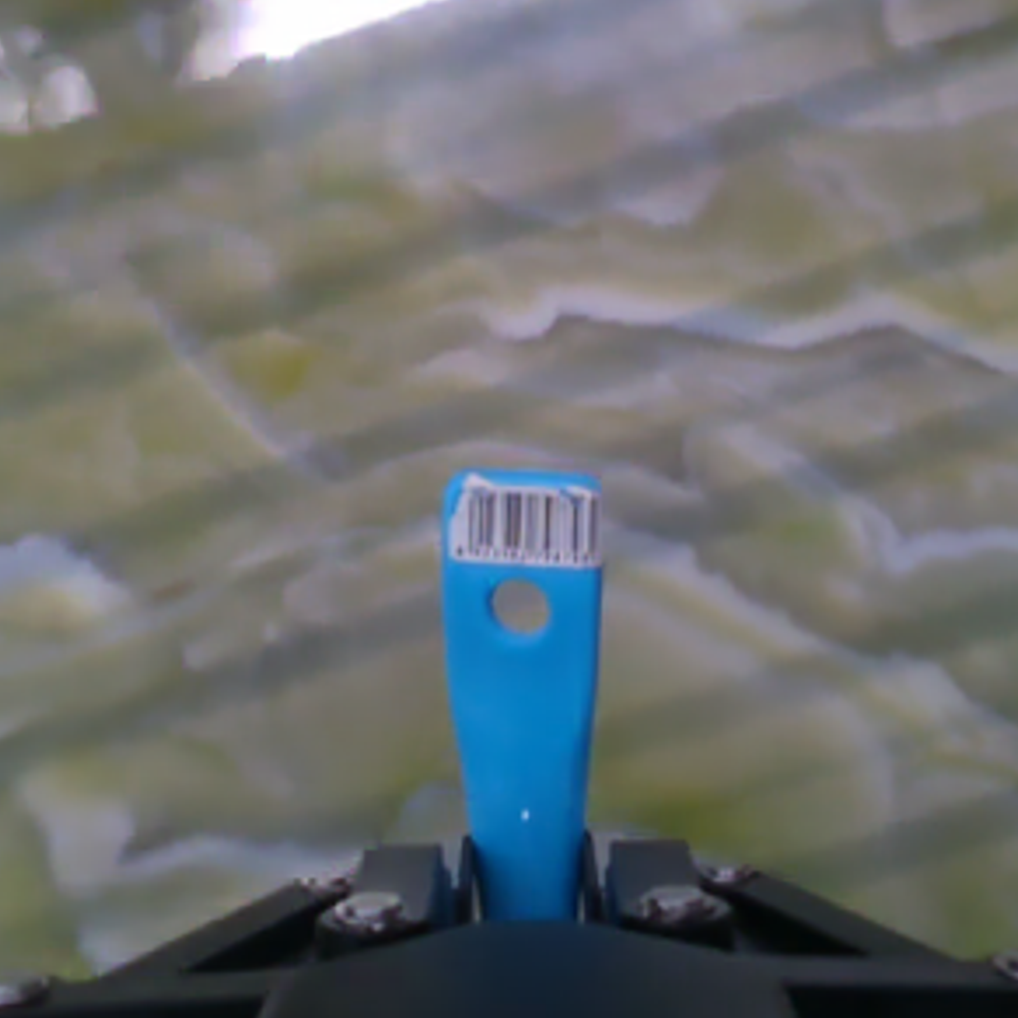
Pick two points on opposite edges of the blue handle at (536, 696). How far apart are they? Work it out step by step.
Actual size ≈ 1.4 cm
Endpoints: (453, 696), (592, 696)
Size in the image = 592 − 453 = 139 px
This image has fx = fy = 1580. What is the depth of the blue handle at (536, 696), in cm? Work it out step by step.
Depth = focal length × actual size ÷ size in the image = 1580 × 1.4 ÷ 139 = 15.9 cm
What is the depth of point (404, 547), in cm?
35.6
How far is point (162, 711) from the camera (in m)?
0.358
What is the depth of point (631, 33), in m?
0.363
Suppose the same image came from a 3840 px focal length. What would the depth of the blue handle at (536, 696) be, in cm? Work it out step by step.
Depth = focal length × actual size ÷ size in the image = 3840 × 1.4 ÷ 139 = 38.7 cm
